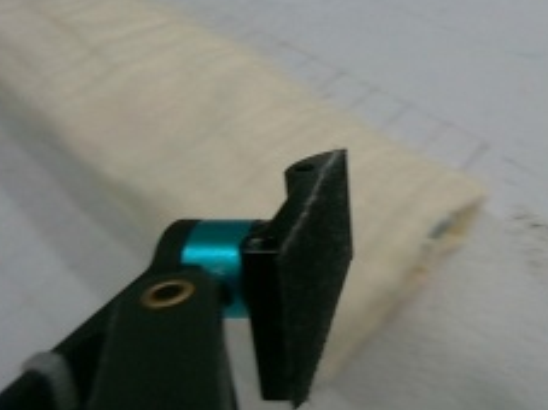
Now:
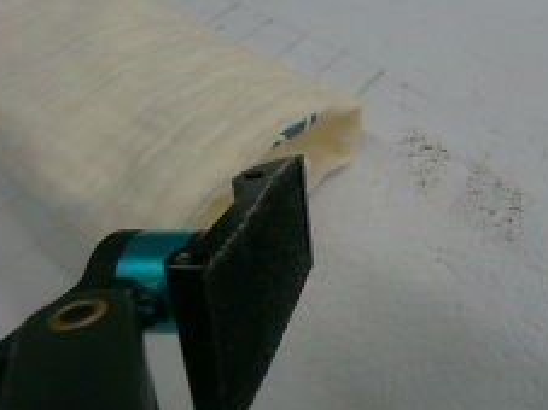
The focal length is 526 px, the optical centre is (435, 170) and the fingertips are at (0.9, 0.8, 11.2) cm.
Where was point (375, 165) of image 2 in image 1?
[487, 242]
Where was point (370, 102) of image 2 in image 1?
[477, 177]
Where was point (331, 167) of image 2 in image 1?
[448, 245]
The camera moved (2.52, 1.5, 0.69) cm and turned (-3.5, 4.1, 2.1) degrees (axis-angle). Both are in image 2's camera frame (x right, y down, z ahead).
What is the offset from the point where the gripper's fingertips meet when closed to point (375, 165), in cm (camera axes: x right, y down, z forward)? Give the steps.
In image 1: (487, 242)
Lens distortion: small
With the camera's turn undone = (487, 242) rotated by (3.5, -4.1, -2.1) degrees = (451, 208)
Parallax in x = 451 - 375 = 76 px
Pixels from centre = 451 - 435 = 16 px
Depth = (focal length * move right - pixels from centre * move ahead) / parallax = (526 * 2.52 - 16 * 0.69) / 76 = (1325.52 - 11.04) / 76 = 1314.48 / 76 = 17.3 cm
Right of the camera = (x - centre x) * depth / focal length = (375 - 435) * 17.3 / 526 = -2.0 cm
Down from the camera = (y - centre y) * depth / focal length = (165 - 170) * 17.3 / 526 = -0.2 cm
Offset = (right, down, depth) - fingertips = (-2.0, -0.2, 17.3) - (0.9, 0.8, 11.2) = (-2.9, -1.0, 6.1) cm
If I closed now, would that point be between the fingertips? no
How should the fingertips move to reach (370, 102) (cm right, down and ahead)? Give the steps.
In image 1: (477, 177)
Lens distortion: small
With the camera's turn undone = (477, 177) rotated by (3.5, -4.1, -2.1) degrees = (439, 144)
Parallax in x = 439 - 370 = 69 px
Pixels from centre = 439 - 435 = 4 px
Depth = (focal length * move right - pixels from centre * move ahead) / parallax = (526 * 2.52 - 4 * 0.69) / 69 = (1325.52 - 2.76) / 69 = 1322.76 / 69 = 19.2 cm
Right of the camera = (x - centre x) * depth / focal length = (370 - 435) * 19.2 / 526 = -2.4 cm
Down from the camera = (y - centre y) * depth / focal length = (102 - 170) * 19.2 / 526 = -2.5 cm
Offset = (right, down, depth) - fingertips = (-2.4, -2.5, 19.2) - (0.9, 0.8, 11.2) = (-3.3, -3.3, 8.0) cm
If I closed now, would that point be between the fingertips? no
